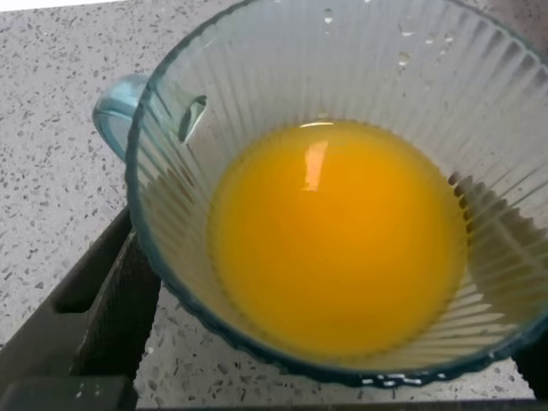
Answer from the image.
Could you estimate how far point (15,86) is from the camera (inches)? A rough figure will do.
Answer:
The camera is 9 in from point (15,86).
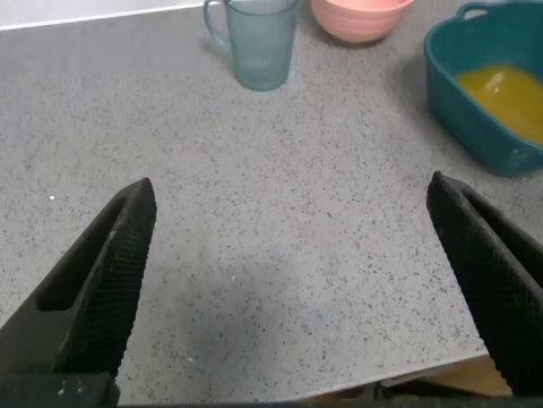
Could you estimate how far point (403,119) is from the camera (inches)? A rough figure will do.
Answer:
The camera is 18 in from point (403,119).
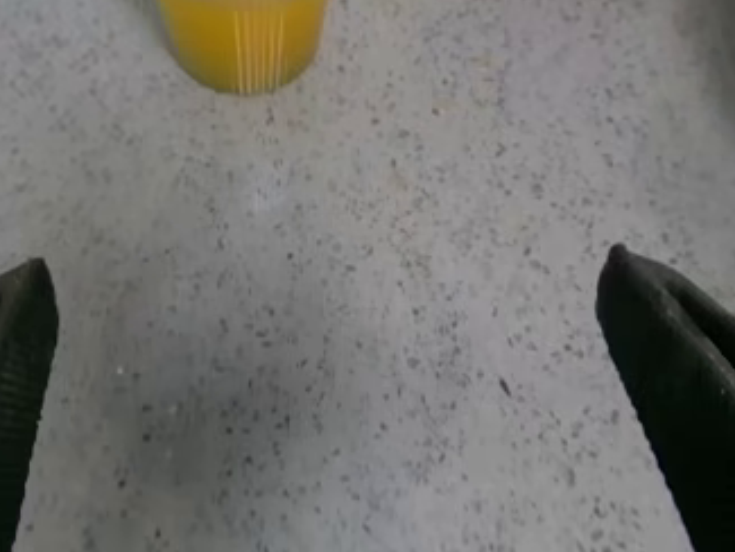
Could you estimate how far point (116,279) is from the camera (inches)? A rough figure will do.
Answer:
The camera is 12 in from point (116,279).
